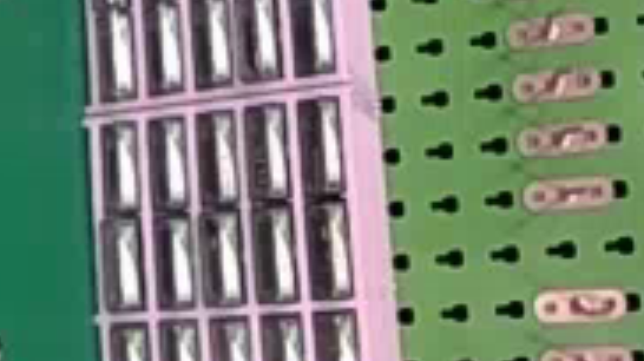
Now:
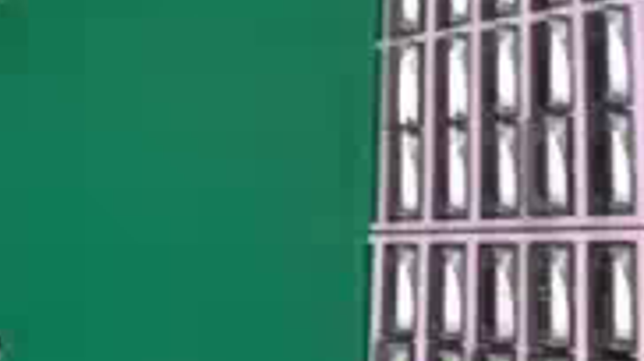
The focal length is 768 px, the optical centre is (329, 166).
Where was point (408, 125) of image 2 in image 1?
[117, 5]
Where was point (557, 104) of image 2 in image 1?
out of view
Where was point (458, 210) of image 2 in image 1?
[173, 84]
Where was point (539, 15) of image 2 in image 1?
out of view
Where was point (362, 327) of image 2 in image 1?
[84, 209]
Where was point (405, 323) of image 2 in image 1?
[128, 199]
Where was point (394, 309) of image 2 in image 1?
[116, 187]
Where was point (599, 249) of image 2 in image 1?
[308, 107]
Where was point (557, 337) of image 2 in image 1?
[276, 190]
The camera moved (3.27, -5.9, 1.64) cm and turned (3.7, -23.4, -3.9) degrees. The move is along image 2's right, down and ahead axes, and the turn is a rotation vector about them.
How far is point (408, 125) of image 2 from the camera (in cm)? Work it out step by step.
In image 1: (117, 5)
Lens distortion: small
With the camera's turn undone = (117, 5) rotated by (-3.7, 23.4, 3.9) degrees = (446, 57)
Shift in y = 57 − 125 = -68 px
Pixels from centre = 57 − 166 = -109 px
Depth = (focal length × move down − pixels from centre × move ahead) ÷ shift = (768 × (-5.9) − (-109) × 1.64) ÷ (-68) = (-4531.2 − (-178.76)) ÷ (-68) = -4352.44 ÷ (-68) = 64.0 cm
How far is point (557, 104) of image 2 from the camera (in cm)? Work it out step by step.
In image 1: out of view, so can't triangulate
Depth ≈ 56.4 cm
